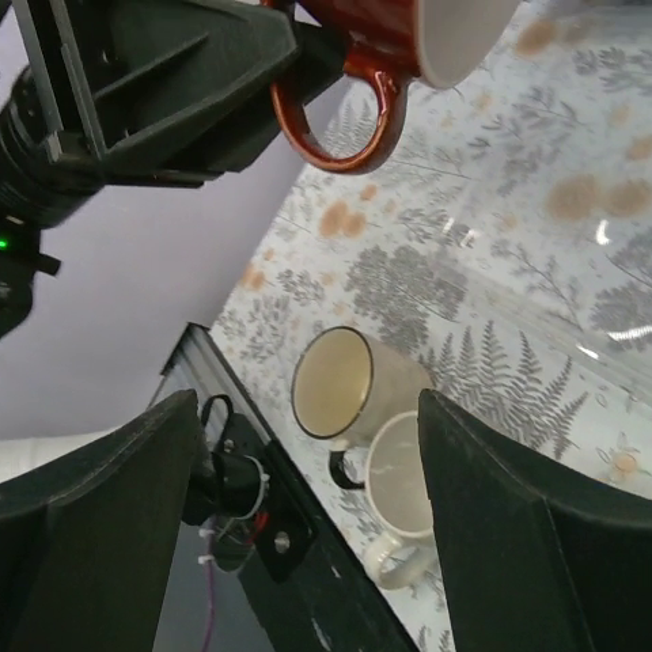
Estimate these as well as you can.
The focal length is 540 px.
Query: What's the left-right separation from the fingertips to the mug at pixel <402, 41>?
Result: 2.6 cm right
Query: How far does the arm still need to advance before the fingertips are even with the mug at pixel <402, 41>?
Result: about 7.6 cm
